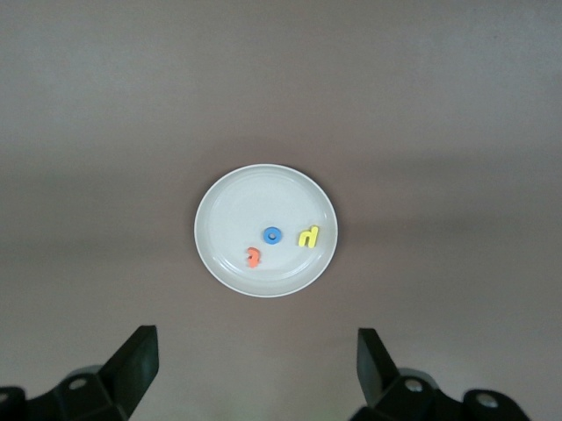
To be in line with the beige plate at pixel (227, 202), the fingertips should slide 6.4 centimeters to the left.
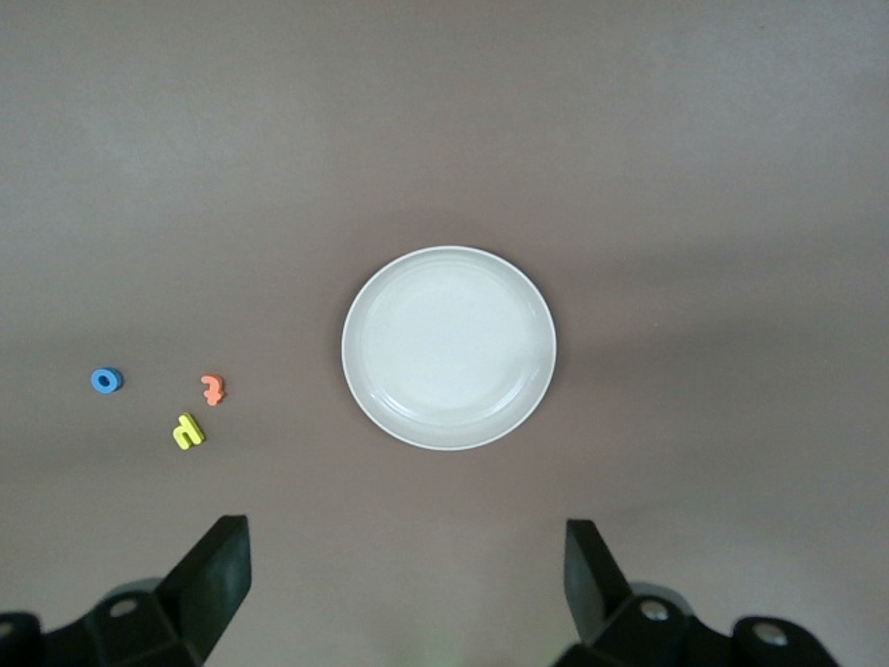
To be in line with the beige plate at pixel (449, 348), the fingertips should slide 1.6 centimeters to the right.
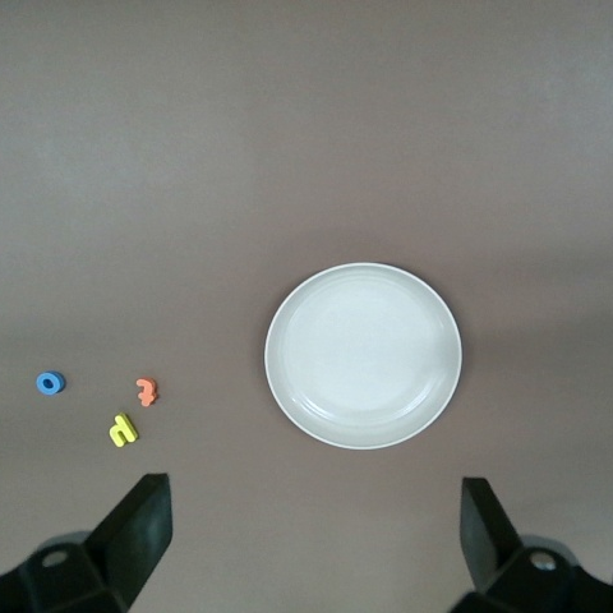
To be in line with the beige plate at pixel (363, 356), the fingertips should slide 2.5 centimeters to the right.
